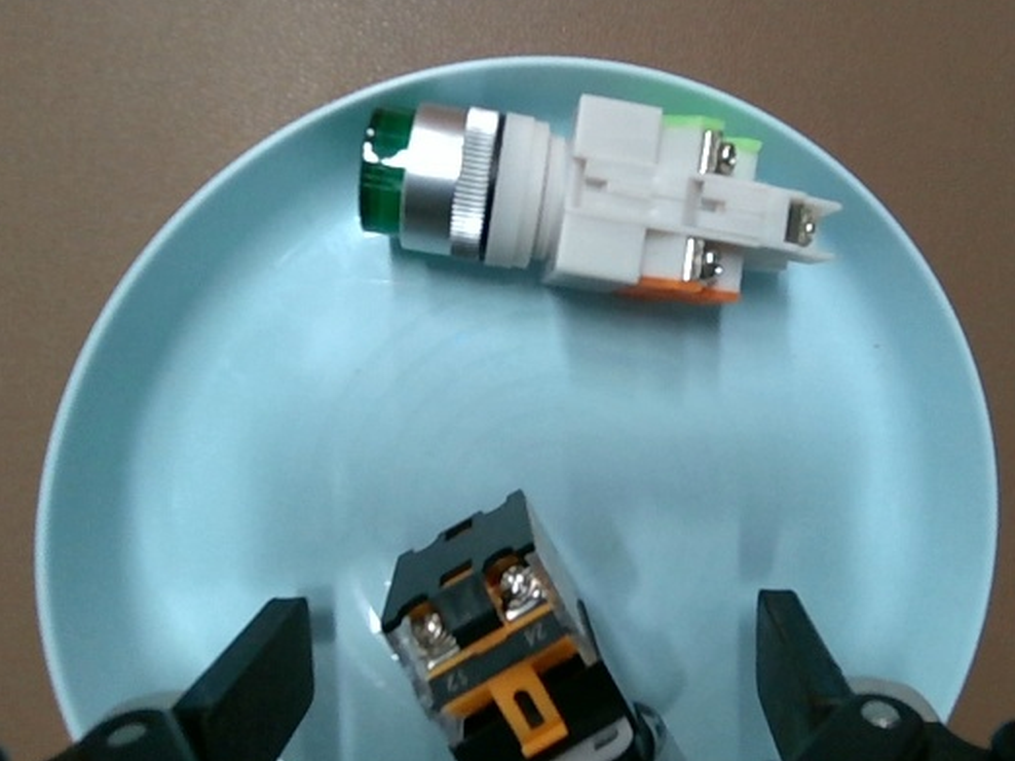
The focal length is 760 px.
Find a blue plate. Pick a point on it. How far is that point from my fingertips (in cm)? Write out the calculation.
Where the fingertips would meet: at (539, 610), depth ≈ 16.4 cm
Blue plate: at (300, 396), depth ≈ 15.3 cm
Ahead = object depth - fingertip depth = 15.3 - 16.4 = -1.1 cm
Right of the fingertips ≈ -4.8 cm
Down from the fingertips ≈ -4.8 cm
Distance = √(ahead² + right² + down²) = √((-1.1)² + (-4.8)² + (-4.8)²) = 6.9 cm
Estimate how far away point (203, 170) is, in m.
0.151
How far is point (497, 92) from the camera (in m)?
0.142
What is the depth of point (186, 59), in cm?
15.0
